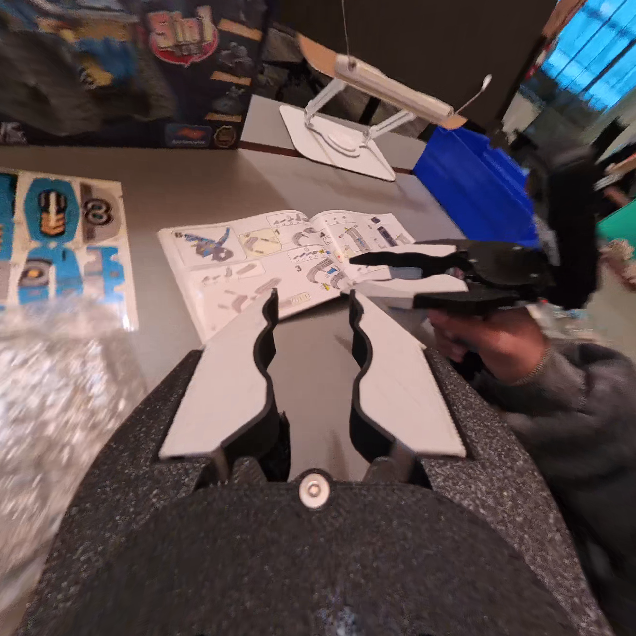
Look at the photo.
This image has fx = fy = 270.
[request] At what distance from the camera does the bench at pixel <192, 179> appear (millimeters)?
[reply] 312 mm
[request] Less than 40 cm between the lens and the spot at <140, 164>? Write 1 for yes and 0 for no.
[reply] 1
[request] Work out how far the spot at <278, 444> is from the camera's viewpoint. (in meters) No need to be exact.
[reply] 0.20 m
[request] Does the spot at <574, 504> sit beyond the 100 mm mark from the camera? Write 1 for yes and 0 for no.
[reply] 1
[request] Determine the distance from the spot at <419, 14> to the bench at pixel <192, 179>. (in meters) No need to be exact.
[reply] 0.36 m
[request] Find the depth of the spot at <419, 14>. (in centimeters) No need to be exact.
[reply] 34 cm
